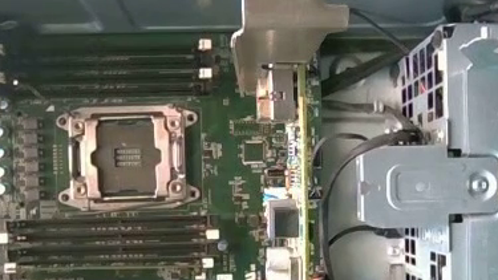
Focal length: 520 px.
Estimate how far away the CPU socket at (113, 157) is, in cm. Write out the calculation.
Physical size ≈ 8.4 cm
Edges: (70, 159), (185, 156)
Size in the image = √((185 − 70)² + (159 − 156)²) = 115 px
Depth = focal length × physical size / size in the image = 520 × 8.4 / 115 = 38.0 cm
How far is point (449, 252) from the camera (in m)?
0.316
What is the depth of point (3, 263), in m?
0.383
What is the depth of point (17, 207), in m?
0.382
